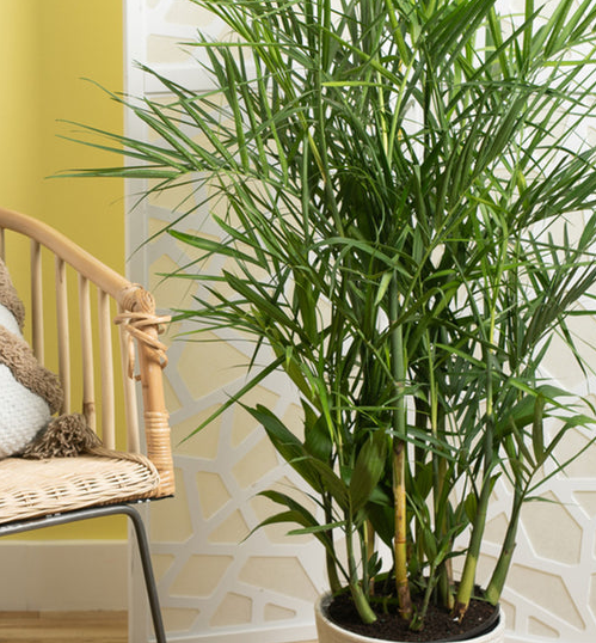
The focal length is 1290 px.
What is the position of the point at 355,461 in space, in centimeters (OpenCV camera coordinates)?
(8, 20, 181)

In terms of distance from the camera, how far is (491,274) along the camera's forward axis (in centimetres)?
170

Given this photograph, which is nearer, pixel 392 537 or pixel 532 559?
pixel 392 537

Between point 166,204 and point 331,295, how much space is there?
60 centimetres

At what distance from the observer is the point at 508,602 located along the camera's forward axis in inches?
90.4

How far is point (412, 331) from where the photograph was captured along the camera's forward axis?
176 cm

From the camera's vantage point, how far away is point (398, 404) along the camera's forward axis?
1726 mm

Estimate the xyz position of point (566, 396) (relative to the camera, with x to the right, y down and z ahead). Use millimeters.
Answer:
(417, 116, 1990)

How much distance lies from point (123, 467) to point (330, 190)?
45 cm

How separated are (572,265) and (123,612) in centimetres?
126

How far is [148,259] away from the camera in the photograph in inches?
88.2

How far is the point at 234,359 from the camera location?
2299 mm

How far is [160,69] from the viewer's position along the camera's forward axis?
2.19 metres

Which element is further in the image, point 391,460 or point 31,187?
point 31,187

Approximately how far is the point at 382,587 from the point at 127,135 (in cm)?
87

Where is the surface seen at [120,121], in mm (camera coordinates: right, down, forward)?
(-338, -381, 2461)

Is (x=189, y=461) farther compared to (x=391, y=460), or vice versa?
(x=189, y=461)

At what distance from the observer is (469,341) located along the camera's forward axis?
1.77 m

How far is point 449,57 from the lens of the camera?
1.66m

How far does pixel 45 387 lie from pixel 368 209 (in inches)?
19.7

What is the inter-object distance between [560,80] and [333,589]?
2.87ft
